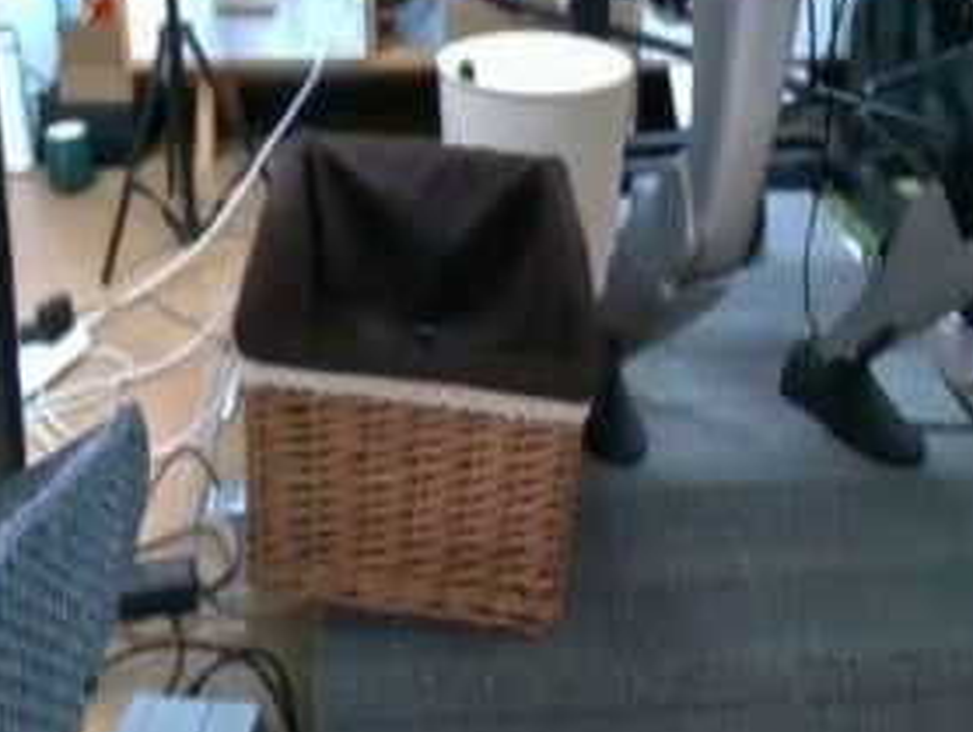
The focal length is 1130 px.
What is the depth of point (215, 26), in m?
2.234
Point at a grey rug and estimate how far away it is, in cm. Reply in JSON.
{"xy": [792, 614], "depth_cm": 109.1}
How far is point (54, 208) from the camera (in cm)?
221.7
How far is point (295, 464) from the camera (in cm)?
99.2
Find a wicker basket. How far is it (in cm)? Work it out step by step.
Location: (404, 495)
Edges: (250, 476), (572, 519)
Span in the image = sqrt((572 - 250)^2 + (519 - 476)^2) = 325 px
Physical span: about 28.9 cm
Distance from the camera = focal length * physical span / span in the image = 1130 * 28.9 / 325 = 100.5 cm
